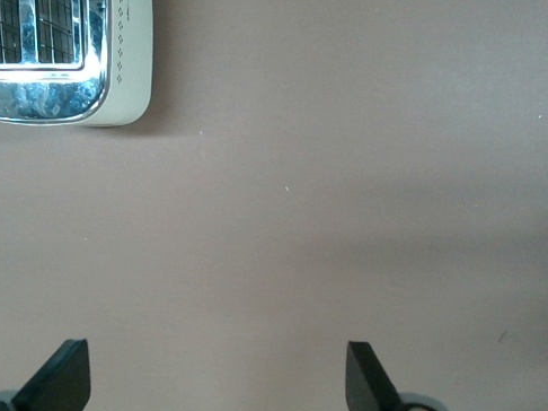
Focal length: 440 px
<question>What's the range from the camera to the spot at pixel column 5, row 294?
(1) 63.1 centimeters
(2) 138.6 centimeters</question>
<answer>(1)</answer>
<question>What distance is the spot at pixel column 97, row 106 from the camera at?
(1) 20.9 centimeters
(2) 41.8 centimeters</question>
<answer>(2)</answer>
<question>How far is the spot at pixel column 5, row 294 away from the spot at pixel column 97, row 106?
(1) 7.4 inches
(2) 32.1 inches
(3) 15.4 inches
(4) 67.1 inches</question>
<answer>(3)</answer>
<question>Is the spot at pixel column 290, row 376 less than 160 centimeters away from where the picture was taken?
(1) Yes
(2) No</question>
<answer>(1)</answer>
